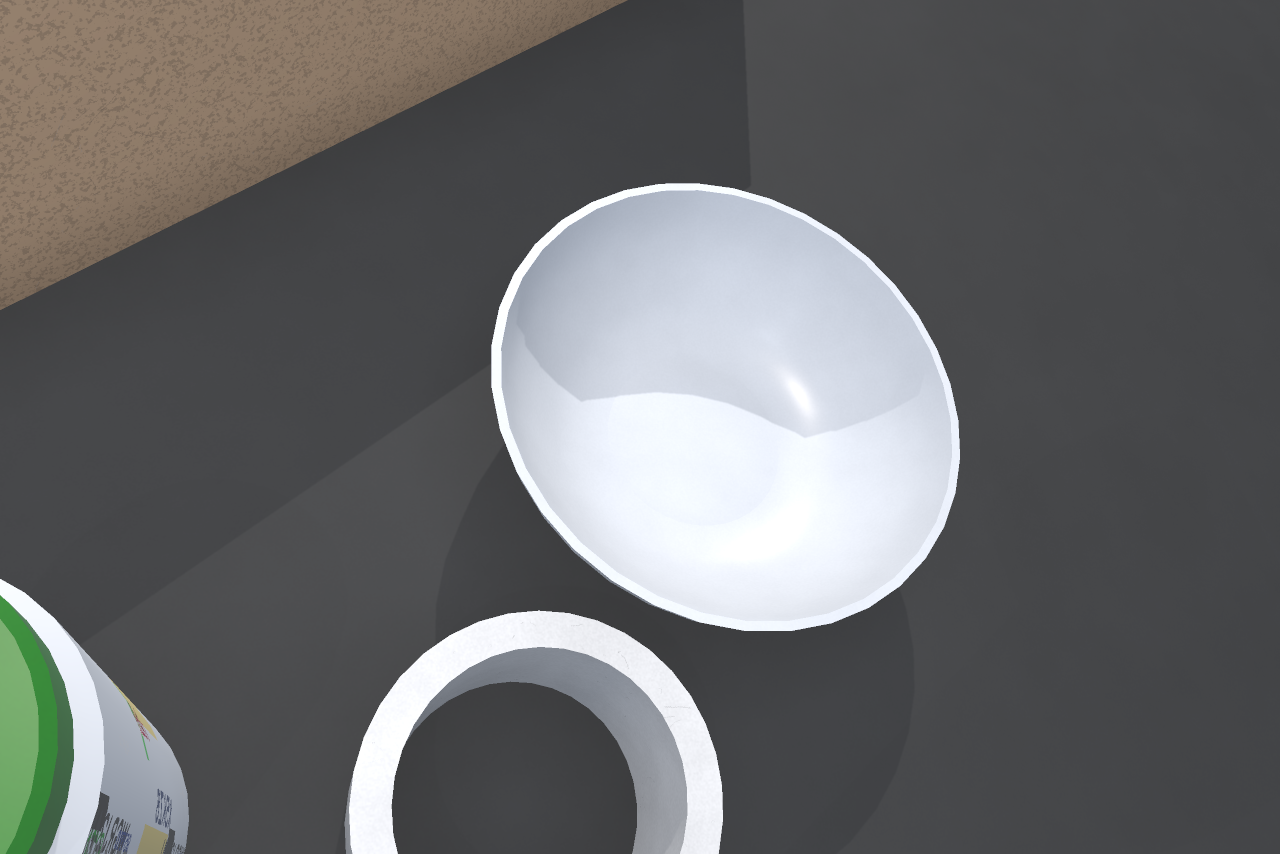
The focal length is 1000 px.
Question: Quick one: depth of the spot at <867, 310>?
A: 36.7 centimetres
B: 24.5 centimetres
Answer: A: 36.7 centimetres

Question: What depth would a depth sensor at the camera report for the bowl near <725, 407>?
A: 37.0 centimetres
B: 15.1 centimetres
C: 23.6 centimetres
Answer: A: 37.0 centimetres

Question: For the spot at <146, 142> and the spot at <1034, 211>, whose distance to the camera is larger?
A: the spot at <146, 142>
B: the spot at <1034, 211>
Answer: B: the spot at <1034, 211>

